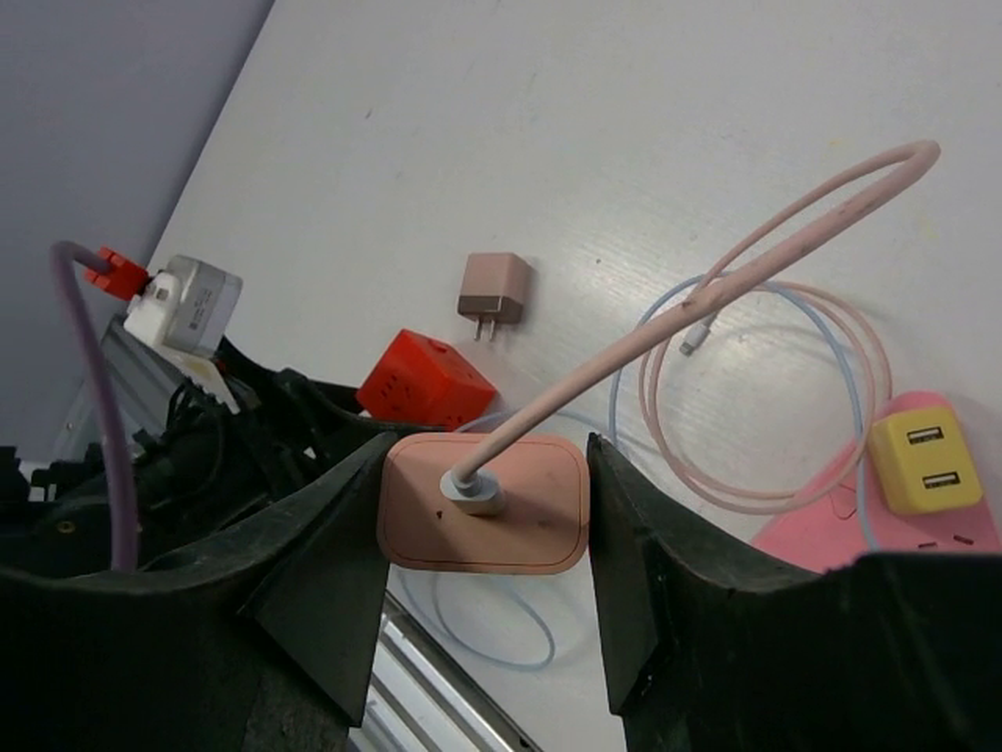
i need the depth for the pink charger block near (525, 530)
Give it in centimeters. roughly 11.9 cm
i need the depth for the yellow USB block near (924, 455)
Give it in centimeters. roughly 24.0 cm
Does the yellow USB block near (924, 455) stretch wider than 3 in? nope
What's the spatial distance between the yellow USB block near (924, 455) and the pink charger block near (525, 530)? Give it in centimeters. roughly 20.1 cm
